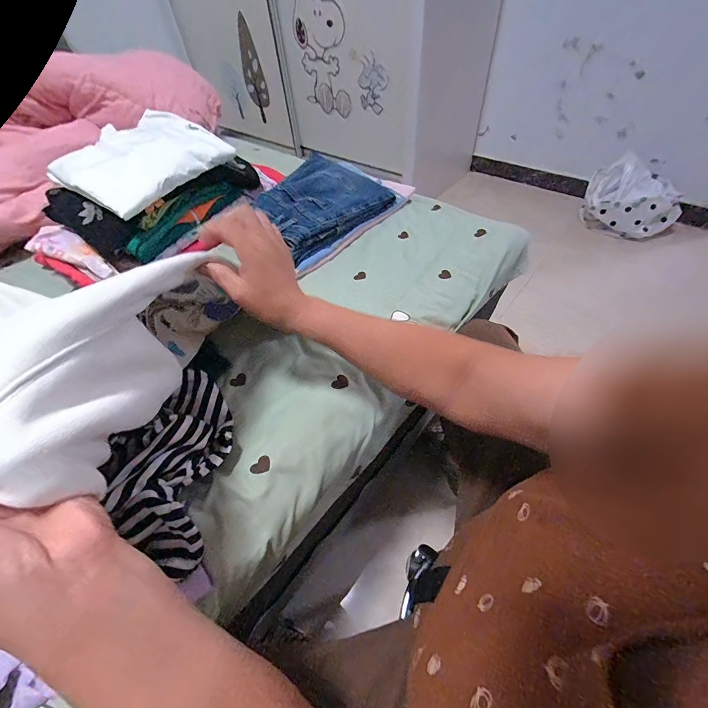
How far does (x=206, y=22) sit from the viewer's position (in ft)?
5.182

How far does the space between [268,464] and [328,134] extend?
5.870 feet

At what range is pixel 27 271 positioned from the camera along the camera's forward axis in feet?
2.406

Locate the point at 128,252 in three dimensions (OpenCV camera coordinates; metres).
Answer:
(-0.422, -0.190, 0.630)

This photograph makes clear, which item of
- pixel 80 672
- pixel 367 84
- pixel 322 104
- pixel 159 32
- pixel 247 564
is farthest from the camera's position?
pixel 159 32

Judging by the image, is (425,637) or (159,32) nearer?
(425,637)

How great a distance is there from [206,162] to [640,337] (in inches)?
57.17

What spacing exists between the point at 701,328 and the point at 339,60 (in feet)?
5.487

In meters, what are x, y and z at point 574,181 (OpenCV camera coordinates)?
(1.054, -0.824, 1.608)

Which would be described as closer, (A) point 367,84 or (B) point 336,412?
(B) point 336,412

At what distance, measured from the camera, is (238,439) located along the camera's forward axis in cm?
45.1

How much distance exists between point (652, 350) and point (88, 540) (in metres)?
1.584

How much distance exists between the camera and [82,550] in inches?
7.73

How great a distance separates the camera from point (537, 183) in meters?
1.766

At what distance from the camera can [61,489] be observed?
0.713 ft

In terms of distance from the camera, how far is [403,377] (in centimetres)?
38.2

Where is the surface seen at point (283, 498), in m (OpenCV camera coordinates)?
(-0.087, 0.179, 0.418)

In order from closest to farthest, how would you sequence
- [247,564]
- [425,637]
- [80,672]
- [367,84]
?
[80,672], [425,637], [247,564], [367,84]

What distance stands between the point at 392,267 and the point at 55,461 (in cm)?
55.7

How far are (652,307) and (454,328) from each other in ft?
3.525

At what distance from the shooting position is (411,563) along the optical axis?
2.460 feet

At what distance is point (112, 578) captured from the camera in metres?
0.200
